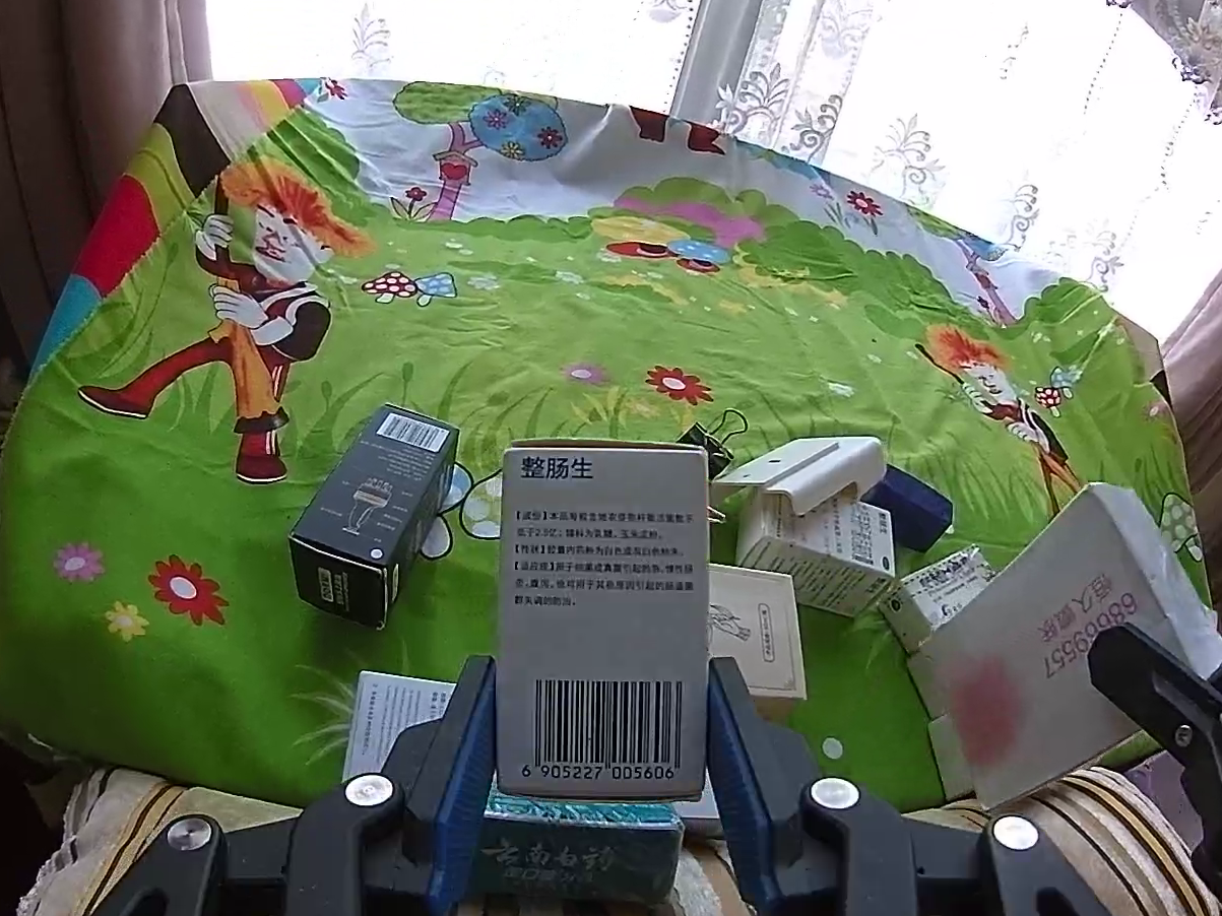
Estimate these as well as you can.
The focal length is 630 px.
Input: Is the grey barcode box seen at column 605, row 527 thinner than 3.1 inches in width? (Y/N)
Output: Y
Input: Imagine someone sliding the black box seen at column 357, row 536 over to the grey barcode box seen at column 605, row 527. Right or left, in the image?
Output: right
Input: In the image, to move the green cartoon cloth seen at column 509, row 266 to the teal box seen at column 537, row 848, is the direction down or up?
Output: down
